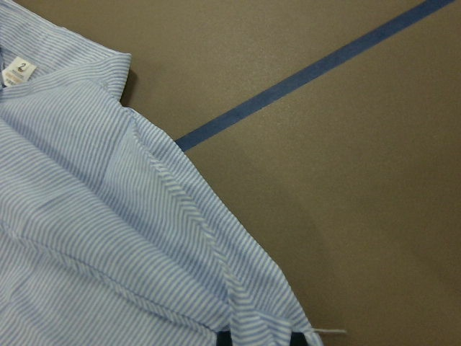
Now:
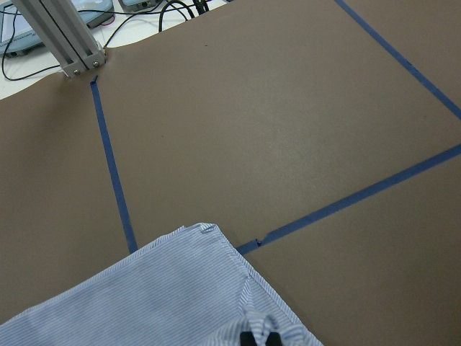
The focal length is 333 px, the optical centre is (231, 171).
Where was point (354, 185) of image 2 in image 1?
[311, 52]
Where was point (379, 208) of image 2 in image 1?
[353, 84]
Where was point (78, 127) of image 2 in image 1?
out of view
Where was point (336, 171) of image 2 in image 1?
[281, 34]
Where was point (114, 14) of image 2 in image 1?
out of view
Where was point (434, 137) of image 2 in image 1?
out of view
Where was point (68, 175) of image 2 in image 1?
out of view
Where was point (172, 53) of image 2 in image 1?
out of view
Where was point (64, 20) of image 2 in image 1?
out of view
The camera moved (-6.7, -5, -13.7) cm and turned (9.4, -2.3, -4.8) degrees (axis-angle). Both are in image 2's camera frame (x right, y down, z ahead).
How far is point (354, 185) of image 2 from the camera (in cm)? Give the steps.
Same point in image 1: (311, 52)
Lens distortion: small
Without the rotation = (311, 52) rotated by (-9.4, 2.3, 4.8) degrees = (329, 117)
Parallax in y = 117 − 185 = -68 px
Pixels from centre = 117 − 171 = -54 px
Depth = (focal length × move down − pixels from centre × move ahead) ÷ parallax = (333 × (-5) − (-54) × (-13.7)) ÷ (-68) = (-1665 − 739.8) ÷ (-68) = -2404.8 ÷ (-68) = 35.4 cm
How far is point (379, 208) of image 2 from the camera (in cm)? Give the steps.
Same point in image 1: (353, 84)
Lens distortion: small
Without the rotation = (353, 84) rotated by (-9.4, 2.3, 4.8) degrees = (370, 150)
Parallax in y = 150 − 208 = -58 px
Pixels from centre = 150 − 171 = -21 px
Depth = (focal length × move down − pixels from centre × move ahead) ÷ parallax = (333 × (-5) − (-21) × (-13.7)) ÷ (-58) = (-1665 − 287.7) ÷ (-58) = -1952.7 ÷ (-58) = 33.7 cm
